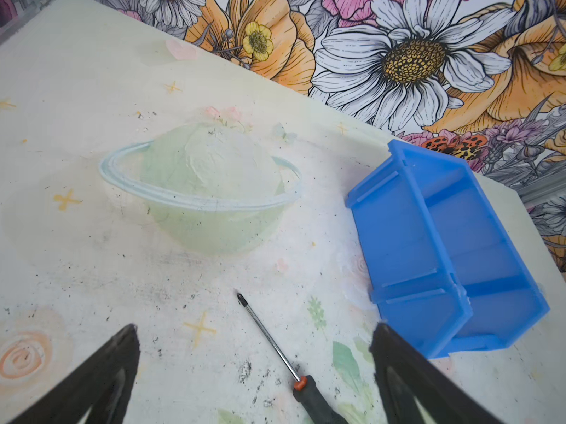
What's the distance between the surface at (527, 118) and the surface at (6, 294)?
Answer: 88.6 cm.
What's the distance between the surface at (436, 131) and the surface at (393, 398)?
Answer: 64.5 cm.
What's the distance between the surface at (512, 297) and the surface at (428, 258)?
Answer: 14.4 cm.
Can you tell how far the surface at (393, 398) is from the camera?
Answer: 9.1 cm.
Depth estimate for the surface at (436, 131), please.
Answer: 59.8 cm.
